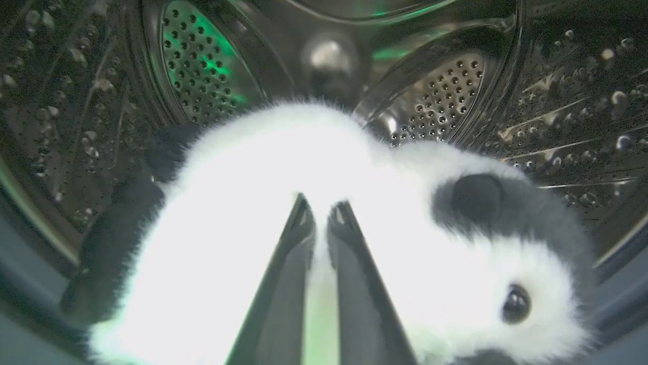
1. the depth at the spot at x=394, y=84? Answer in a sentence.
It's about 38.0 centimetres away.
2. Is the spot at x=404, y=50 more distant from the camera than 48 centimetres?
No
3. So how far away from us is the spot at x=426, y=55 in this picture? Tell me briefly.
Maybe 35.8 centimetres.
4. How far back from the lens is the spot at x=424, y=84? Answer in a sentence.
The spot at x=424, y=84 sits about 37.9 centimetres away.
